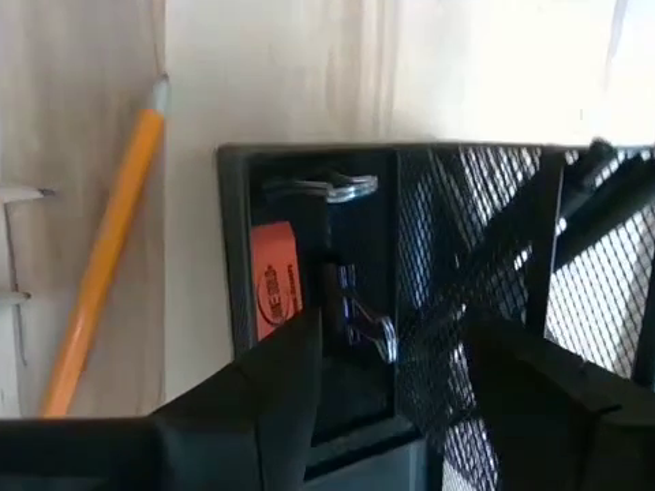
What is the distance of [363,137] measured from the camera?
0.18m

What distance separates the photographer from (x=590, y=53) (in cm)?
23.3

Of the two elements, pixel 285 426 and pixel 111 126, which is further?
pixel 111 126

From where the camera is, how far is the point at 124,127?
0.474 ft

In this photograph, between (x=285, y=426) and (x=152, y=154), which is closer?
(x=285, y=426)

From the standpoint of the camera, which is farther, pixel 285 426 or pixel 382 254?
pixel 382 254

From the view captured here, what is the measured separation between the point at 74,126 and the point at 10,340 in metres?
0.07

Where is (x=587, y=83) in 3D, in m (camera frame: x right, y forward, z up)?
(0.145, 0.237, 0.091)

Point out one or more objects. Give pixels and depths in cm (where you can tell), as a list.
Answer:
- orange eraser (270, 278): 16.5 cm
- black mesh organizer (512, 246)

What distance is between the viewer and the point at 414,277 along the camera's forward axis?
0.19m

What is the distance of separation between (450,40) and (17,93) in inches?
6.38

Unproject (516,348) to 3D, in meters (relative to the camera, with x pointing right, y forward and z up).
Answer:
(0.034, 0.078, -0.019)

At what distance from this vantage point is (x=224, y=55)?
15.2 centimetres

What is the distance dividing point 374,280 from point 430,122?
0.246 feet

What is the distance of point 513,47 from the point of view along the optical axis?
0.21 metres

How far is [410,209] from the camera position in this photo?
18.7cm

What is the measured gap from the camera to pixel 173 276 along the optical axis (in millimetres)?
161

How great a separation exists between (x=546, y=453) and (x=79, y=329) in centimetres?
14.1
